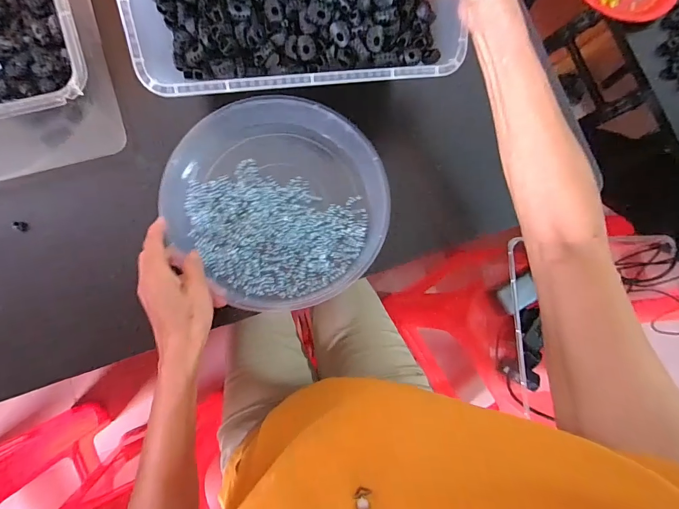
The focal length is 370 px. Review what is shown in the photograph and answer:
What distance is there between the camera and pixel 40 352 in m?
0.410

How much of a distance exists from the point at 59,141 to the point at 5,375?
0.257m

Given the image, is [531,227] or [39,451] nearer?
[531,227]

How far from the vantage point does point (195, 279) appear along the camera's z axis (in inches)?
13.84

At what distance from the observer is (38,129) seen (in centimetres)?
41.0

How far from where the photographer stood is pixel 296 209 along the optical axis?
1.393ft

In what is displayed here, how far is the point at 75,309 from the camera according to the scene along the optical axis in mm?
433

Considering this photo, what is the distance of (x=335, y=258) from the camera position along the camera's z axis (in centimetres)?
41.9

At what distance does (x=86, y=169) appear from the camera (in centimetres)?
43.3

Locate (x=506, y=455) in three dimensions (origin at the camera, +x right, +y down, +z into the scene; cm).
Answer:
(10.1, 12.1, 22.4)

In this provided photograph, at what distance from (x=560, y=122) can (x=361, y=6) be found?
0.211m

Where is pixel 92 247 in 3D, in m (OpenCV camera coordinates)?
(-0.296, -0.009, 0.446)

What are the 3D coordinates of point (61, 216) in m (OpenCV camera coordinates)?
(-0.318, -0.043, 0.426)

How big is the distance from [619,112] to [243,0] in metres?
0.671

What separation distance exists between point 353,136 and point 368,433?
30.5 cm

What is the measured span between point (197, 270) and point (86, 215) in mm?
187

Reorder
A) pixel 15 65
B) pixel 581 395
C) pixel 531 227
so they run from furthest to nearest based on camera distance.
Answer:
pixel 15 65 → pixel 531 227 → pixel 581 395

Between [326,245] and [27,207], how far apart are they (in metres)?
0.331

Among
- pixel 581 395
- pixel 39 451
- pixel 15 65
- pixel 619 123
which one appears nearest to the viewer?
pixel 581 395

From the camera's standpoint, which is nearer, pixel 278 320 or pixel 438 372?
pixel 278 320

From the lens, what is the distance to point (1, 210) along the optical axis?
0.400 m

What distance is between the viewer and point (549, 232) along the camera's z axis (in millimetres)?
333

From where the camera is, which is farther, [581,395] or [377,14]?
[377,14]
